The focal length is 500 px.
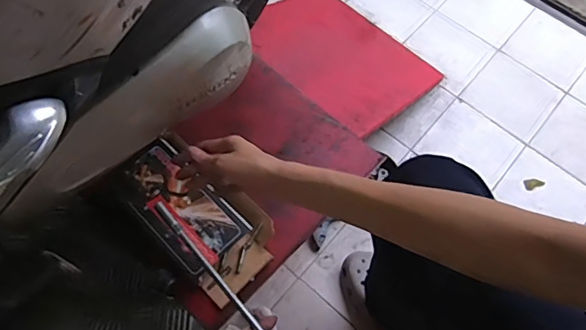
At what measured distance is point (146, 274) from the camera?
2.433ft

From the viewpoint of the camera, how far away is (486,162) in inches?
46.97

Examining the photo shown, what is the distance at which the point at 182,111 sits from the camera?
22.35 inches

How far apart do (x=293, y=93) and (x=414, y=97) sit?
1.368ft

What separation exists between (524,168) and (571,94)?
0.277 m

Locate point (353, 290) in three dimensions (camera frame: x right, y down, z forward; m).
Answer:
(0.122, 0.251, 1.009)

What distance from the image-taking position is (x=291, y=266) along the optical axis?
105.3 cm

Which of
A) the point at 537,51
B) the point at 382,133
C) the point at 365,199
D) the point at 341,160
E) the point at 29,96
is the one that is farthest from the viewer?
the point at 537,51

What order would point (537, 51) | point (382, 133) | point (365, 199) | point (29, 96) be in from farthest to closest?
1. point (537, 51)
2. point (382, 133)
3. point (365, 199)
4. point (29, 96)

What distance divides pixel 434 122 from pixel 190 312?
78.0 centimetres

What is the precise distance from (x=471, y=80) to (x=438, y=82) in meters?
0.091

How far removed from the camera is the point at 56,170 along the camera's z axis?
504mm

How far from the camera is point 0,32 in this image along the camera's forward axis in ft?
0.918

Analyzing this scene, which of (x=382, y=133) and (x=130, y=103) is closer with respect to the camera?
(x=130, y=103)

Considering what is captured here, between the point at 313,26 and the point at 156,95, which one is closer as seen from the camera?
the point at 156,95

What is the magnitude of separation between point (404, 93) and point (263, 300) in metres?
0.577

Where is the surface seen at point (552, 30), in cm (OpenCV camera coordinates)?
(73.0, -37.8, 139.5)

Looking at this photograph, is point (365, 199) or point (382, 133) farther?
point (382, 133)

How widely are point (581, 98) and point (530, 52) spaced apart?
180 mm

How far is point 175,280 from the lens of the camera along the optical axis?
0.712 m

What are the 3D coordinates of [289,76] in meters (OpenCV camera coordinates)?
(-0.007, -0.189, 1.072)

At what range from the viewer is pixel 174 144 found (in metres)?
0.792

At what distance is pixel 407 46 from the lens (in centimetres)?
133.3
